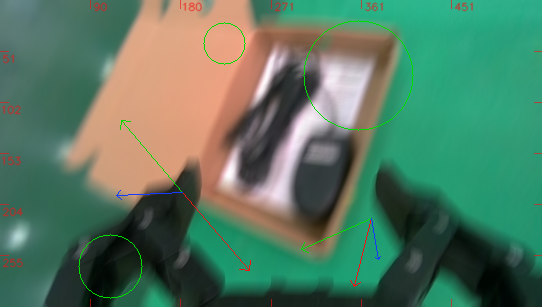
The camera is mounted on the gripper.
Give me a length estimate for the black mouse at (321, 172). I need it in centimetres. 9.9
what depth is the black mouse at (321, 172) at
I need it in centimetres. 29.1
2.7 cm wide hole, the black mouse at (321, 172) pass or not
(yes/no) No
